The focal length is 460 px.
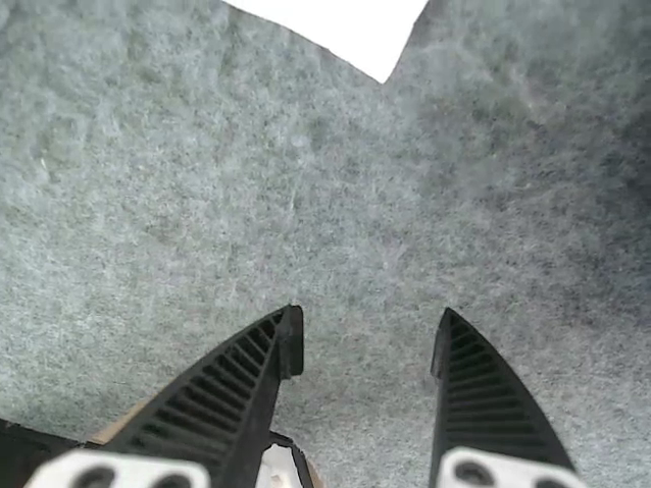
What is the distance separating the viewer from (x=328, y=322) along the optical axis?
0.20 m

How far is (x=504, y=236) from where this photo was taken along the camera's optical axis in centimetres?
18.1

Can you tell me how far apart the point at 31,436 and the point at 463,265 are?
9.42 inches

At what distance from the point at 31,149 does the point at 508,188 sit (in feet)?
0.59

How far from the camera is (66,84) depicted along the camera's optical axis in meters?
0.16

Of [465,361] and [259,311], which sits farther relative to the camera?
[259,311]

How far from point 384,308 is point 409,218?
44mm

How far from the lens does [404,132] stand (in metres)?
0.17

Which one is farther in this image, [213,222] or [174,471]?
[213,222]

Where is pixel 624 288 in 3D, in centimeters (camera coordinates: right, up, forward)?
(12.4, -1.9, 18.9)

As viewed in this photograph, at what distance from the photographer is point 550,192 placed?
6.75 inches

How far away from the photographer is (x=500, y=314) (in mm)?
198

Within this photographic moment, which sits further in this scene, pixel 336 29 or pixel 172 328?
pixel 172 328

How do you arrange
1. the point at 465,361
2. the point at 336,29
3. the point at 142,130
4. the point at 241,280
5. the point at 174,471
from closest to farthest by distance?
the point at 174,471
the point at 465,361
the point at 336,29
the point at 142,130
the point at 241,280

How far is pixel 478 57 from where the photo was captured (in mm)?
152

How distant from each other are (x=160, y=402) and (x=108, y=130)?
11.8cm

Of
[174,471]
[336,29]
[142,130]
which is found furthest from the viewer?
[142,130]

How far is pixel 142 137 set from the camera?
0.17 m

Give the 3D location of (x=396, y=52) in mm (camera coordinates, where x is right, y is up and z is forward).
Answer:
(23, 63, 152)

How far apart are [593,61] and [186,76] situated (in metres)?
0.14

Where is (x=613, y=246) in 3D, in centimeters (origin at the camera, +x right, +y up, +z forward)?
(11.4, -0.1, 18.0)

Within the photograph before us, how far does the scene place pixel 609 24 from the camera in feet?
0.47

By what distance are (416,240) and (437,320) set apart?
0.04m
